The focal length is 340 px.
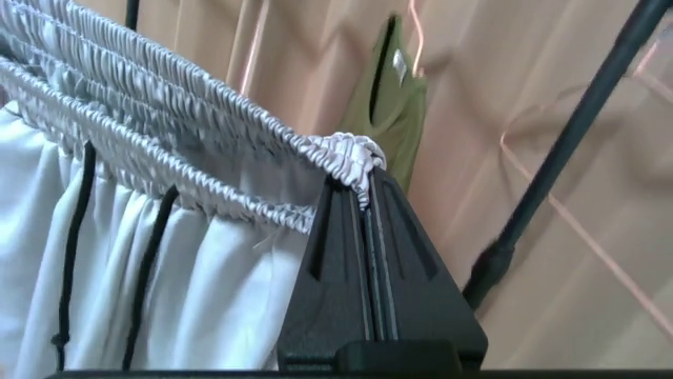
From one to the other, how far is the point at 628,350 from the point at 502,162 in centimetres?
35.4

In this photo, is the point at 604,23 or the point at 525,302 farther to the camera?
the point at 525,302

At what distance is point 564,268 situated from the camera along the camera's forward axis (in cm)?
53.2

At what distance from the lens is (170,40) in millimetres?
758

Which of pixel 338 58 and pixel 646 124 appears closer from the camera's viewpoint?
pixel 646 124

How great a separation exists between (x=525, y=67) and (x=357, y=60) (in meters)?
0.27

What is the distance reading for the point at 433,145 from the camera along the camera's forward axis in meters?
0.56

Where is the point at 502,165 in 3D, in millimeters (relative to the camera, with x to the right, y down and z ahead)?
(260, -40, 529)

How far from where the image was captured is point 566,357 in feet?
1.87

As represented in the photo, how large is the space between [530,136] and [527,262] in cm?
20.6

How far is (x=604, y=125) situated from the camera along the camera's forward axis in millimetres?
469

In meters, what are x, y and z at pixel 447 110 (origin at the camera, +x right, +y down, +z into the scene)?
(0.179, -0.129, 0.541)

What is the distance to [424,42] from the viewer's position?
53.1 cm

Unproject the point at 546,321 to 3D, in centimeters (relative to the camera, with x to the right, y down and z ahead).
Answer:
(35.3, 21.8, 56.6)

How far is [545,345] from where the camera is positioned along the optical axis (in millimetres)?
578

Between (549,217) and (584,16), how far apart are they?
0.28 metres

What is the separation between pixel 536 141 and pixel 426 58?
8.21 inches

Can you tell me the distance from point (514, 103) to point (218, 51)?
57.2 cm

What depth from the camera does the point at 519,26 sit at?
0.48 metres

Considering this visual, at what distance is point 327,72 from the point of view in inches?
24.73
